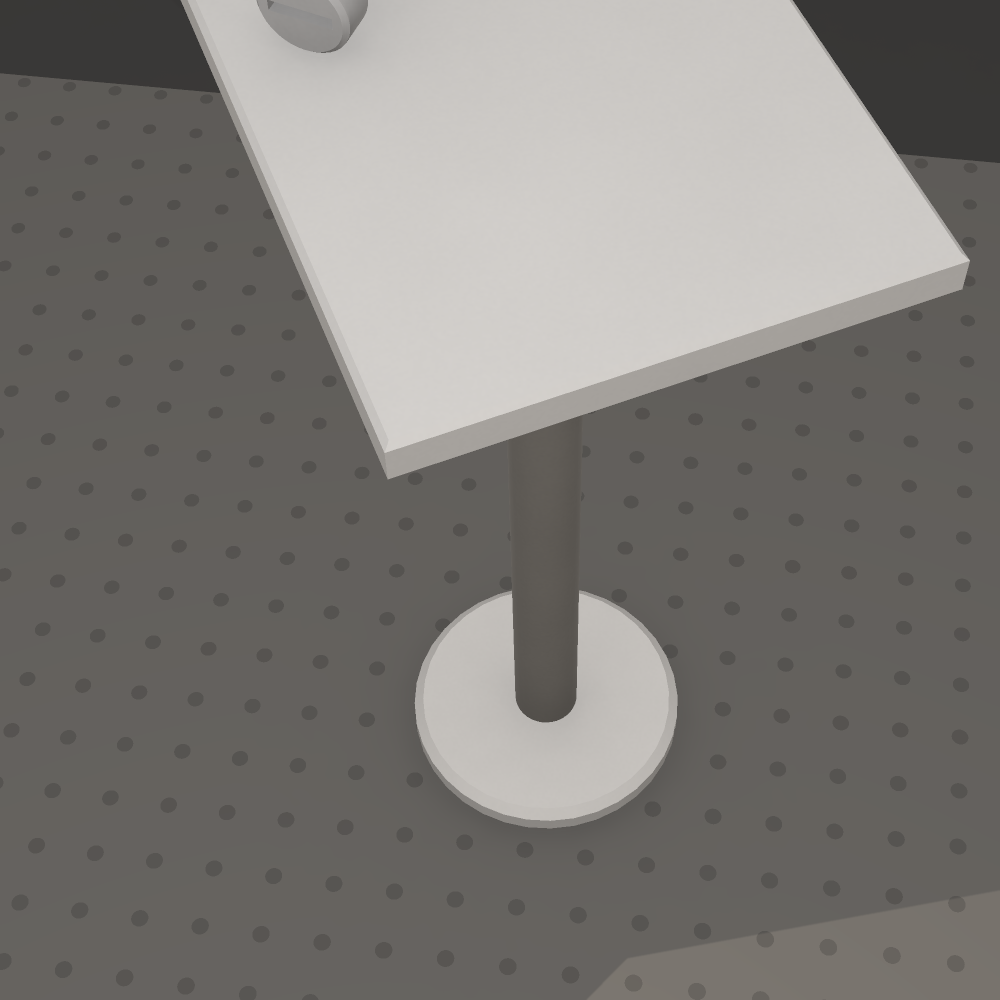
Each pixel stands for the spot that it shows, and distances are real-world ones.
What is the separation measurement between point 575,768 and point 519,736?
0.047ft

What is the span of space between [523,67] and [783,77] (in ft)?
0.123

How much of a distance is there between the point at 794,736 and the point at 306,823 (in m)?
0.110

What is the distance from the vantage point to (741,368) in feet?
1.626

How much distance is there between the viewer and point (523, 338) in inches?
10.18

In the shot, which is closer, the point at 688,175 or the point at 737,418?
the point at 688,175

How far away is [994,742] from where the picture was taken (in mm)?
438

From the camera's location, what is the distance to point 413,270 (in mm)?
265

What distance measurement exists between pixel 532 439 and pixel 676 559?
0.129 meters

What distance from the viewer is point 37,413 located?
49.3 cm

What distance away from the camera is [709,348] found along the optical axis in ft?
0.849

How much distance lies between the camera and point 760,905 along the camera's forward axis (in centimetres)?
41.8

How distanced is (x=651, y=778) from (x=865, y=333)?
138 mm

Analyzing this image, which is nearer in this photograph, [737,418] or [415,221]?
[415,221]

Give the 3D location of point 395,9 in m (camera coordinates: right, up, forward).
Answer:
(-0.015, 0.073, 0.293)

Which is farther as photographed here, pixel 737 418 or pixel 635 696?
pixel 737 418

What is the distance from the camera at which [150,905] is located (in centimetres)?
42.1

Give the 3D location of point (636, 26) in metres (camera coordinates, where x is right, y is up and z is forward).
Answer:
(0.020, 0.069, 0.290)

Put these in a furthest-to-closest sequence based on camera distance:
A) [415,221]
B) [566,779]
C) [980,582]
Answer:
[980,582] → [566,779] → [415,221]

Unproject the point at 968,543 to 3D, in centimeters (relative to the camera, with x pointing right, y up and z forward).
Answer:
(11.1, -1.0, 46.6)

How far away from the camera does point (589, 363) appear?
256 millimetres

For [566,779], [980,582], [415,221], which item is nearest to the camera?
[415,221]
